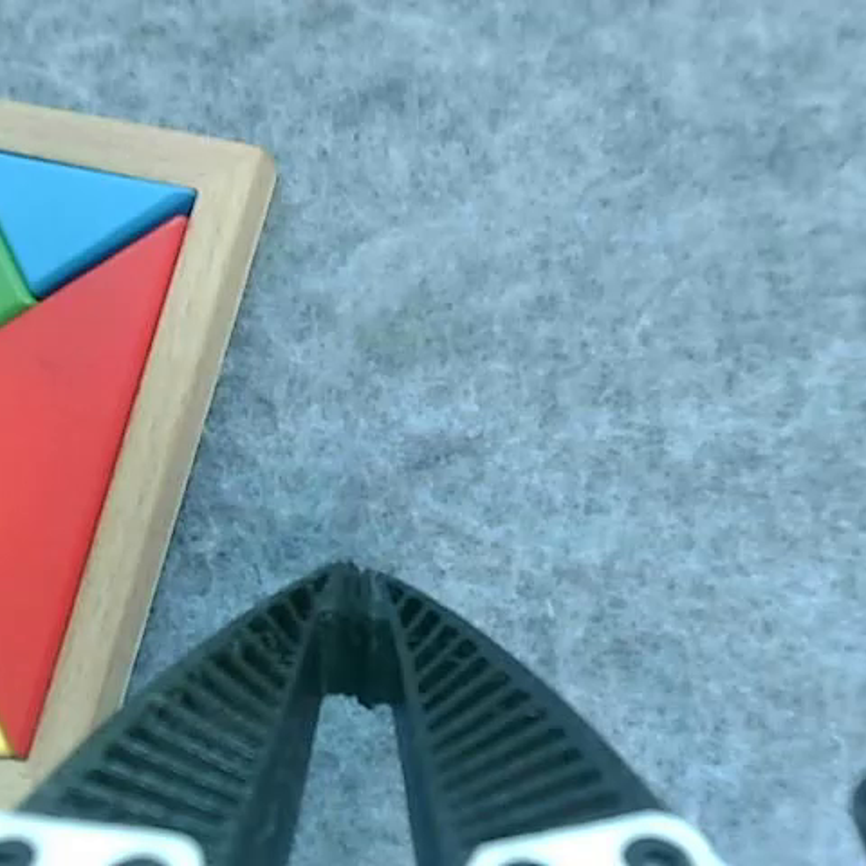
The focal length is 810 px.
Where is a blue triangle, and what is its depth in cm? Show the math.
Location: (62, 217)
Edge pixels: (57, 287), (80, 169)
Size in pixels = √((80 - 57)² + (287 - 169)²) = 120 px
Actual size ≈ 2.2 cm
Depth = focal length · actual size / size in pixels = 810 · 2.2 / 120 = 14.9 cm
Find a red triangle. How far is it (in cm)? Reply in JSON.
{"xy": [2, 442], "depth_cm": 13.9}
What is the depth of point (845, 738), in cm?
12.3
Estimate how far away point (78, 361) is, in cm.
13.9
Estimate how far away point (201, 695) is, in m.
0.094
